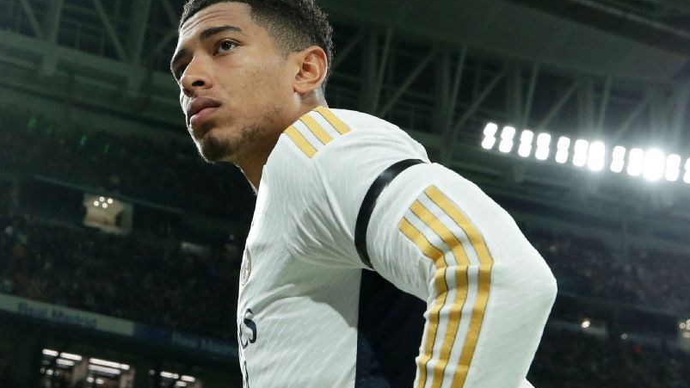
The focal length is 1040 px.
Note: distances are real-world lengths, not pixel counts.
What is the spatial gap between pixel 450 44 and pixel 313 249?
73.5 feet

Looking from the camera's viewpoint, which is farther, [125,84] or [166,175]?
[166,175]

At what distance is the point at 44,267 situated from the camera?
23001 millimetres

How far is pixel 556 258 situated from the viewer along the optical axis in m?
29.1

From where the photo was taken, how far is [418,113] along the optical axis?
26796mm

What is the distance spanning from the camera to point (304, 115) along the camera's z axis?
151 cm

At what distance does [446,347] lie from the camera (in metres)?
1.21

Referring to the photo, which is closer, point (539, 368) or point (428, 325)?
point (428, 325)

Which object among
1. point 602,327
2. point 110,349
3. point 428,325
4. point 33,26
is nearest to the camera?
point 428,325

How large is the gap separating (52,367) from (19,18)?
824 centimetres

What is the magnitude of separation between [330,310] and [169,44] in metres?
22.7

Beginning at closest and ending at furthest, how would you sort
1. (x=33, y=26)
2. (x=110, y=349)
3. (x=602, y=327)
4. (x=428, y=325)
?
(x=428, y=325) → (x=33, y=26) → (x=110, y=349) → (x=602, y=327)

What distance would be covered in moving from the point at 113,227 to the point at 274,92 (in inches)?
1038

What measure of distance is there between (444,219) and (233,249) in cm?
2588

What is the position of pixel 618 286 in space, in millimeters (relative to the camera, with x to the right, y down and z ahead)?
(7543, 2573, 29383)

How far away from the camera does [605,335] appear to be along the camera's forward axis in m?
29.2

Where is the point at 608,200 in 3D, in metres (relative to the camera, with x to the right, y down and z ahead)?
(6.69, 0.18, 27.01)

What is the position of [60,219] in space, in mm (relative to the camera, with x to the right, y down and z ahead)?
(-7255, 658, 26244)

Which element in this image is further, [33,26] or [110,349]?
[110,349]

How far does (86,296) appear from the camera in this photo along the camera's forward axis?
74.5 feet

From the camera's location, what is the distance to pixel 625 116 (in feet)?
92.4

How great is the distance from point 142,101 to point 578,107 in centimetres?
1031

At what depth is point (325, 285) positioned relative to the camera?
4.95 ft
